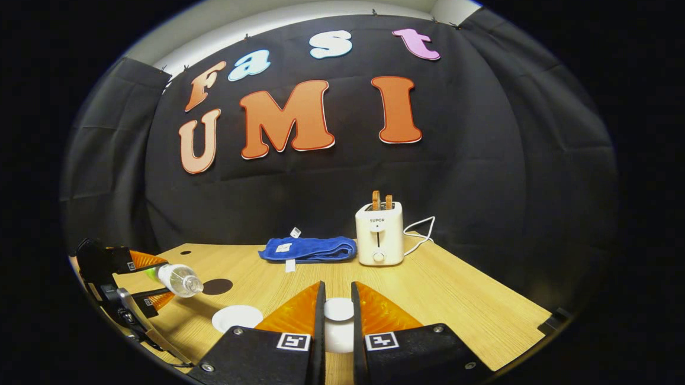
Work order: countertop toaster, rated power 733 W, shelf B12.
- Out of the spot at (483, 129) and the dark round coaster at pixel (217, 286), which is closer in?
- the dark round coaster at pixel (217, 286)
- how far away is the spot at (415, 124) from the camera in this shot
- 57.5 cm
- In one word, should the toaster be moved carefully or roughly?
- Carefully
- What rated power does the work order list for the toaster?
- The work order lists a rated power of 733 W.
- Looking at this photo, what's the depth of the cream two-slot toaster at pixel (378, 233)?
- 43.3 cm
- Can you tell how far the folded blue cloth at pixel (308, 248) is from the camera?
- 55.8 cm
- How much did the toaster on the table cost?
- I can't tell the toaster's price from the photo.
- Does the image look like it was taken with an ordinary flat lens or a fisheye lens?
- It looks like a fisheye lens, with a rounded view and black corners.
